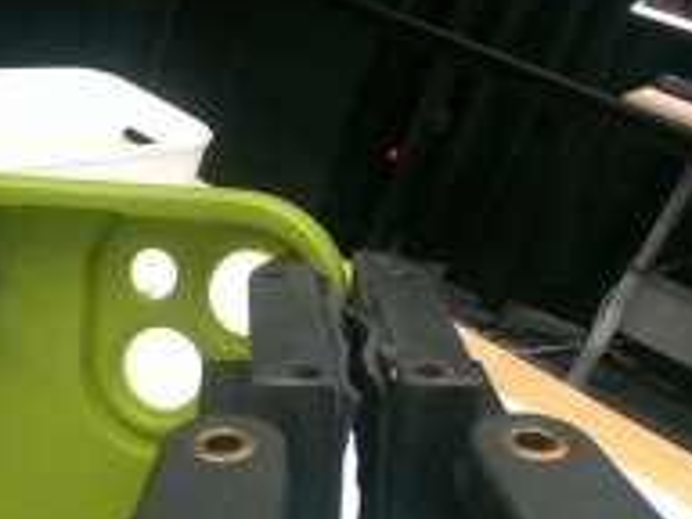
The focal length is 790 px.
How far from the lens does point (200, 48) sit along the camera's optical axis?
65.53 inches

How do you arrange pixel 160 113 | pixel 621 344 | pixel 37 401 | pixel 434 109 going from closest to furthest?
pixel 37 401
pixel 160 113
pixel 434 109
pixel 621 344

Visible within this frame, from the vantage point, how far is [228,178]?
5.687 ft

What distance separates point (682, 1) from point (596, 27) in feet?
1.411

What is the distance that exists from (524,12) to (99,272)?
206.6cm

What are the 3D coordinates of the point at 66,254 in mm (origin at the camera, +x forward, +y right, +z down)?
(116, -43, -1)

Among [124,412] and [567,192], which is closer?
[124,412]

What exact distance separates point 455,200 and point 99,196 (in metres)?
2.125

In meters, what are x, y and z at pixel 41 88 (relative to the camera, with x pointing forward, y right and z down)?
(0.399, -0.160, -0.090)

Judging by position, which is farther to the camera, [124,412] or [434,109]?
[434,109]

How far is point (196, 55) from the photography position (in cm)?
167.0

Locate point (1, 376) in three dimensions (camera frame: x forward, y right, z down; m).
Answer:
(0.126, -0.058, 0.020)

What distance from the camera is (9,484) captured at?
130mm

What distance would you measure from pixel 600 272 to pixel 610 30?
0.597 meters

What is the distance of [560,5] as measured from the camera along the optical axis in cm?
197.9

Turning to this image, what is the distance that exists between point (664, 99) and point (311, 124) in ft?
2.139

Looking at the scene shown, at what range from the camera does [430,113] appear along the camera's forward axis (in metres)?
1.568

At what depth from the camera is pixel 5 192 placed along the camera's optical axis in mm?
107

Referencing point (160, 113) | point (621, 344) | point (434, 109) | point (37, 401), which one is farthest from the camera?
point (621, 344)

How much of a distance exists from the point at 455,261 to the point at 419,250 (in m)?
0.105

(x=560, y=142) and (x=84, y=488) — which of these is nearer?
(x=84, y=488)

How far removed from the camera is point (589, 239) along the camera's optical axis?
6.830 feet

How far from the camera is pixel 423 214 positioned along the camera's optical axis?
7.269 ft
